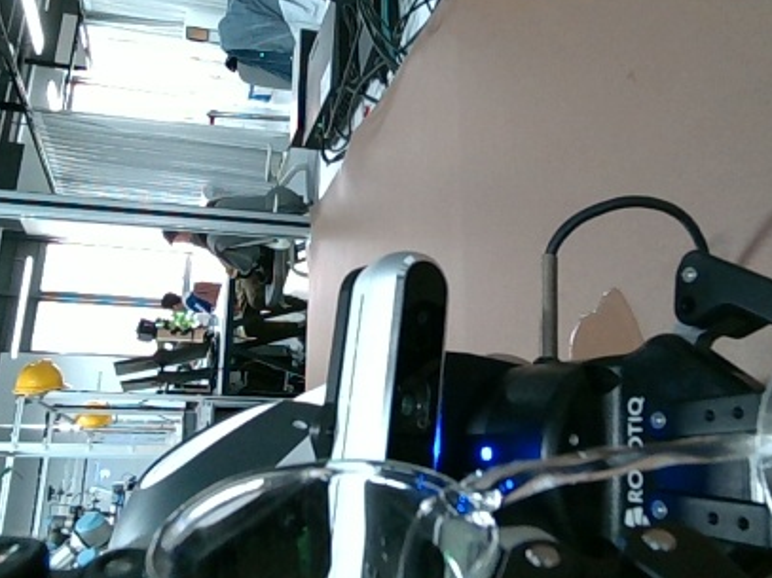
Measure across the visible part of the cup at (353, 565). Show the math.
Real size ≈ 5.0 cm
Edge pixels: (147, 565), (496, 565)
Apparent size = 496 - 147 = 349 px
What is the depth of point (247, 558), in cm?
11.7
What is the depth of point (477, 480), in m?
0.210
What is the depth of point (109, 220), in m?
1.289
